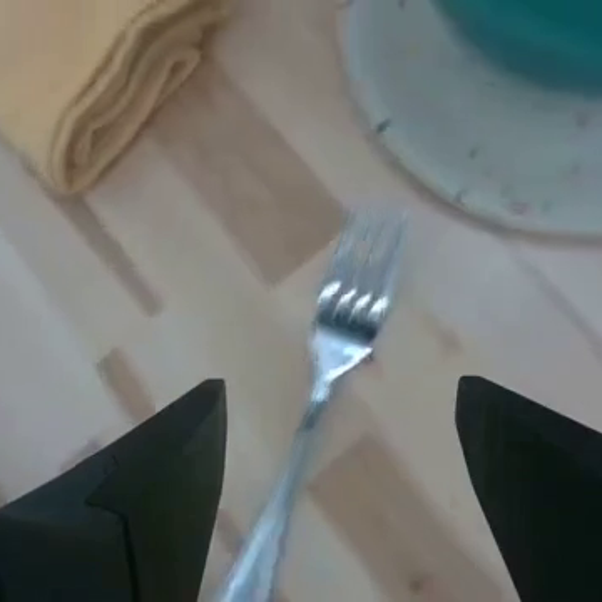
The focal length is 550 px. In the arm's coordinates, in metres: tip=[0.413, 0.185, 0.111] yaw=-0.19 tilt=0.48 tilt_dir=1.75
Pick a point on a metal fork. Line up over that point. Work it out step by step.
Metal fork: at (331, 358)
Going straight down, the gripper lands at: (371, 374)
Offset right in the picture ≈ -0.016 m
Offset up in the picture ≈ 0.006 m
Picture right, in the arm's axes = (cos(yaw), sin(yaw)) = (cos(-0.19), sin(-0.19)) = (0.982, -0.189)
Picture up, in the arm's axes = (-sin(yaw), cos(yaw)) = (0.189, 0.982)
Move = offset right × picture right + offset up × picture up = -0.016 × (0.982, -0.189) + 0.006 × (0.189, 0.982) = (-0.015, 0.009) m
New position = tip + move = (0.413, 0.185) + (-0.015, 0.009) = (0.398, 0.194) m
Distance to move = √((-0.015)² + 0.009²) = 0.017 m
Lined up before moving (within 0.02 m)? 0.017 < 0.02, so yes
